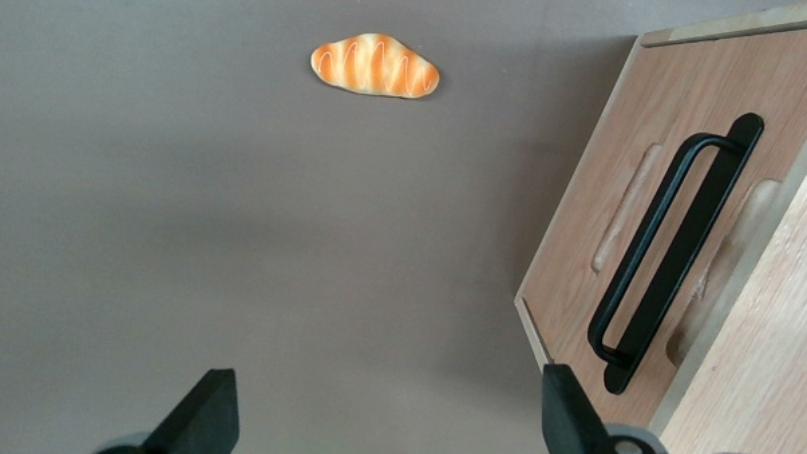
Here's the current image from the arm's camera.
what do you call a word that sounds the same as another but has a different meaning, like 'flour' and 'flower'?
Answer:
a homophone
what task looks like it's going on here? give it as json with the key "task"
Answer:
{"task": "probably handling the bread-like item or the wooden unit with a gripper"}
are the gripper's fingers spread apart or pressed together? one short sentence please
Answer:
the gripper's fingers are spread apart.
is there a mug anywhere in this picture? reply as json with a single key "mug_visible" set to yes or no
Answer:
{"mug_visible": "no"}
What distance is the spot at [636, 244] from the camera at?
Answer:
354 mm
By how much, and which way, is the spot at [636, 244] off to the side of the gripper?
Answer:
158 mm to the right
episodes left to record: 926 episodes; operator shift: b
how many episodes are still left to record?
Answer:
926 episodes
